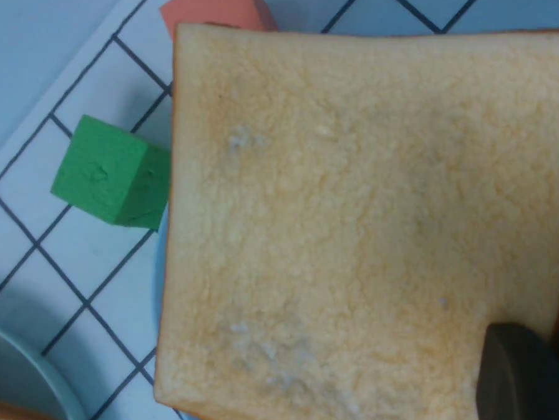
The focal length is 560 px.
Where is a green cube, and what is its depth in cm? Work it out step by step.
Pixel: (112, 171)
Endpoints: (99, 219), (134, 135)
Apparent size = sqrt((134 - 99)**2 + (219 - 135)**2) = 91 px
Actual size ~ 3.7 cm
Distance = focal length * actual size / apparent size = 560 * 3.7 / 91 = 22.8 cm
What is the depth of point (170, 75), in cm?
27.3
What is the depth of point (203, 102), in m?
0.14
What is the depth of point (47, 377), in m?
0.25
